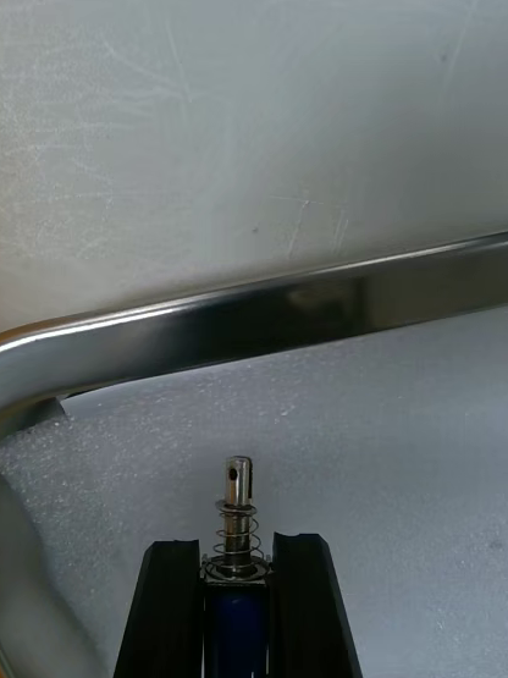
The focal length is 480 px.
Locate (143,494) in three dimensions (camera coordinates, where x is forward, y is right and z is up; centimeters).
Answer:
(11.4, -2.6, -3.7)

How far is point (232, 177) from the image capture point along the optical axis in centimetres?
9.5

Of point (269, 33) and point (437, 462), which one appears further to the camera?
point (437, 462)

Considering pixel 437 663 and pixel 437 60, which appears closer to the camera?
pixel 437 60

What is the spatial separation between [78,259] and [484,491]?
4.41 inches

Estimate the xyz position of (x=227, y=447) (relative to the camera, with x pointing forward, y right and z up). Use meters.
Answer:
(0.112, -0.006, -0.025)

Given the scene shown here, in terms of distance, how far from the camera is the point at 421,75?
0.305ft

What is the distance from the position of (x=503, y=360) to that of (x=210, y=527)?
8.0 centimetres

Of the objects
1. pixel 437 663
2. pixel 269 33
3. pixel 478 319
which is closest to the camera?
pixel 269 33

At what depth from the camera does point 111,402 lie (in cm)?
10.6

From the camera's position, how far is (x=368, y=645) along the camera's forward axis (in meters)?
0.136

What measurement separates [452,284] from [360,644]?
107 mm

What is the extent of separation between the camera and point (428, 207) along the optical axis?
101 mm

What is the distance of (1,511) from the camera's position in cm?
10.4

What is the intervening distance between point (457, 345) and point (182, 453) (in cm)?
6.7

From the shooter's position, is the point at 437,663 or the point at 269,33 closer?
the point at 269,33

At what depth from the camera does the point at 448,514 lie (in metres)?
0.124

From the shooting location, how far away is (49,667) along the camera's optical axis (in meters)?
0.111

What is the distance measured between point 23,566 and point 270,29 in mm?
125

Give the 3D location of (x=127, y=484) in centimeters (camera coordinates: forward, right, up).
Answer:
(11.2, -3.0, -3.4)

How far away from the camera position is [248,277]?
4.00 inches

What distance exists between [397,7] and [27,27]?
6.9 cm

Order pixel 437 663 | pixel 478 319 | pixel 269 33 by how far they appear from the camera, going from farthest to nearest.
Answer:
pixel 437 663
pixel 478 319
pixel 269 33
